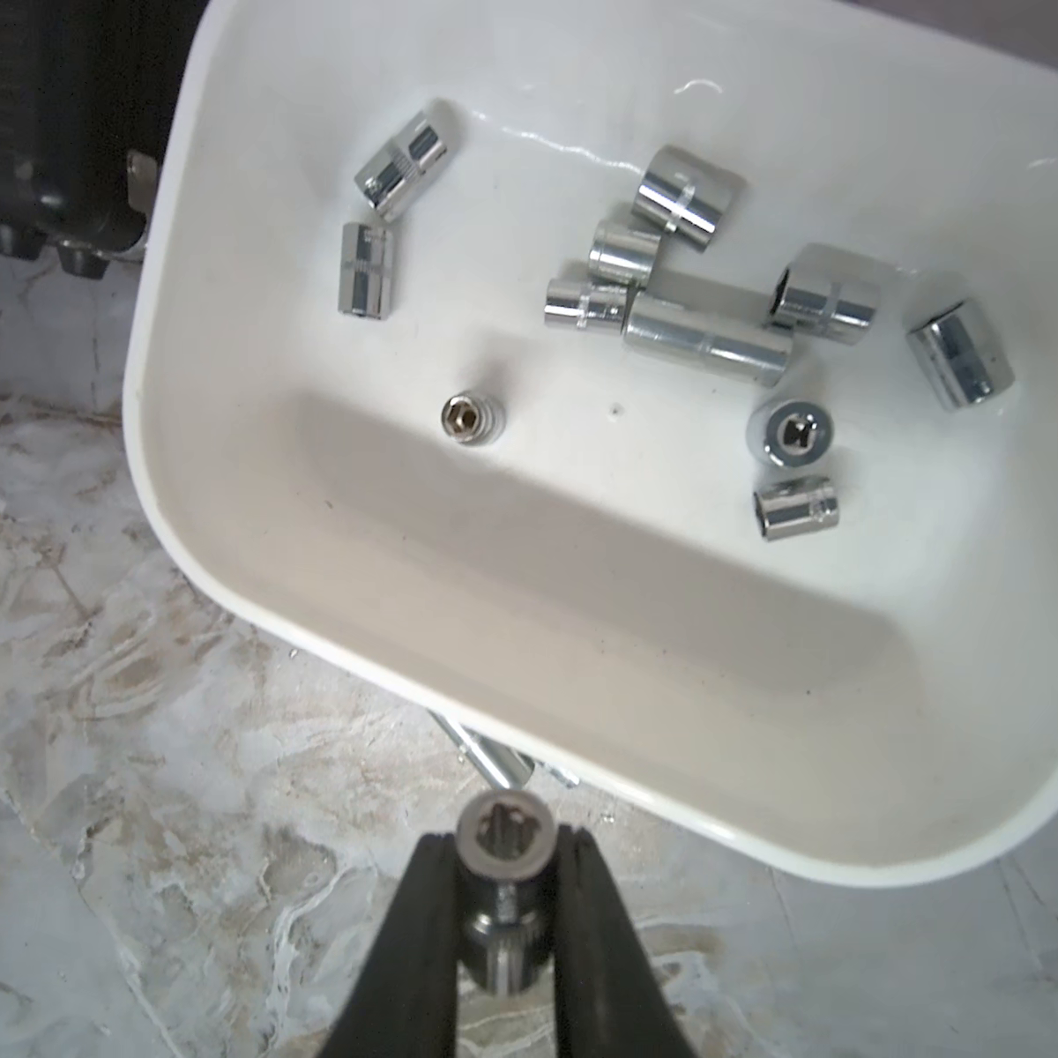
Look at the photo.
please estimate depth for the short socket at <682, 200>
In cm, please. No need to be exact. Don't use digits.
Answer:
Seventeen centimetres.
